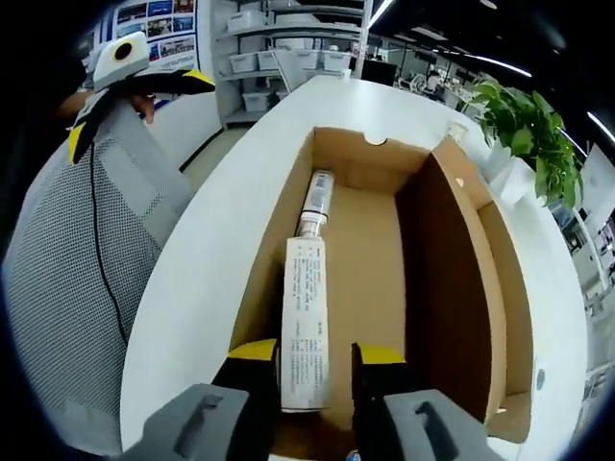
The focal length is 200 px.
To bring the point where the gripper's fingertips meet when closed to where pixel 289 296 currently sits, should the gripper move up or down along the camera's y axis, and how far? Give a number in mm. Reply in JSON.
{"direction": "up", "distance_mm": 26}

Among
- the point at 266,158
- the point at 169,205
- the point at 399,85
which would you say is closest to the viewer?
the point at 169,205

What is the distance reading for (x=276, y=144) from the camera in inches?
13.70

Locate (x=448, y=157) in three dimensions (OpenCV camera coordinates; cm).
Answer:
(17.7, -12.2, 20.9)

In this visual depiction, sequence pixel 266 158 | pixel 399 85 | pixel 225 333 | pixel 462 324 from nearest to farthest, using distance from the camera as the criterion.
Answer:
pixel 462 324
pixel 225 333
pixel 266 158
pixel 399 85

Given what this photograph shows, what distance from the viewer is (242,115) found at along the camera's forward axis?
75.40 inches

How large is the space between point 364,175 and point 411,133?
354 millimetres

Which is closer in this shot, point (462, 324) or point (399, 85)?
point (462, 324)

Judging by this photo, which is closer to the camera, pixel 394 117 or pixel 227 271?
pixel 227 271

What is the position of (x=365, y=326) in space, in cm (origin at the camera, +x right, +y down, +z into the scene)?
(4.7, 7.3, 17.6)

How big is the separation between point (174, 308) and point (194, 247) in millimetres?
78

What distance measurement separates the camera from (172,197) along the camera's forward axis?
237mm

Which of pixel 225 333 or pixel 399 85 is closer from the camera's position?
pixel 225 333

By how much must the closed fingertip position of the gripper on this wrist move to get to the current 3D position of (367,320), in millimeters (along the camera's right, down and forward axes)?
(38, 13, 52)

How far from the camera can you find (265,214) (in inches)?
9.63

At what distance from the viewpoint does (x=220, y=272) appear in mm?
198

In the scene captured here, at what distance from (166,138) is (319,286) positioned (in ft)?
6.333

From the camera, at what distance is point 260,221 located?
238mm

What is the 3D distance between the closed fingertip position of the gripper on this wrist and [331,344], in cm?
4.8

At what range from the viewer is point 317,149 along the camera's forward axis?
232 millimetres

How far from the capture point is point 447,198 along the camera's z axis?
171 millimetres

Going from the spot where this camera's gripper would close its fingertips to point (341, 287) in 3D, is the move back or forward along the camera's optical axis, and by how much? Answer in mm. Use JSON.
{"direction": "forward", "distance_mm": 68}

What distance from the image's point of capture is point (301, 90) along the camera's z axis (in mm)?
638

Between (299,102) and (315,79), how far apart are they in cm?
58.7

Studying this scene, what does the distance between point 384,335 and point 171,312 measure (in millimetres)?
218

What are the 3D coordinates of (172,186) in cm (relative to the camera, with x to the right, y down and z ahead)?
(-21.0, -9.0, 23.3)

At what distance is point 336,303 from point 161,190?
0.904 feet
